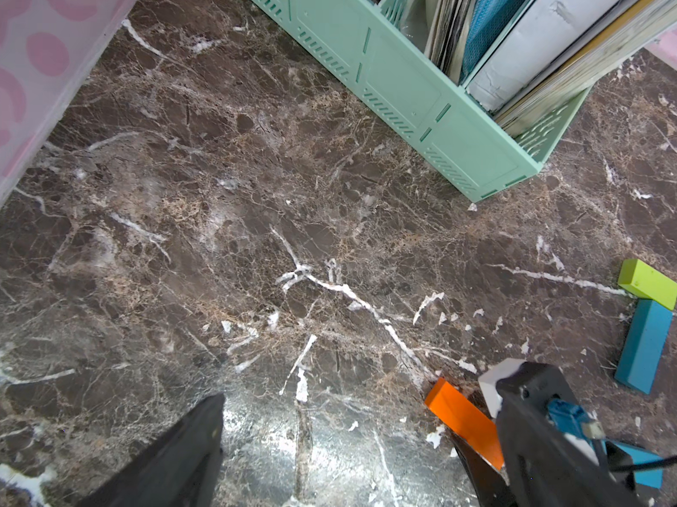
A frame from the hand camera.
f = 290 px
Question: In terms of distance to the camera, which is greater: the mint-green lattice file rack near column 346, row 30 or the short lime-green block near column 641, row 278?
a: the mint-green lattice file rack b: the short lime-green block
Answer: b

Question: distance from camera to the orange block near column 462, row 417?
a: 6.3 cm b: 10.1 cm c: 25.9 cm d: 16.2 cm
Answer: c

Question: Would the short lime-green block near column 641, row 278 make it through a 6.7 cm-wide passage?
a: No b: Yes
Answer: b

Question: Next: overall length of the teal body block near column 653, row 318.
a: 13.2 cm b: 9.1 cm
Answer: b

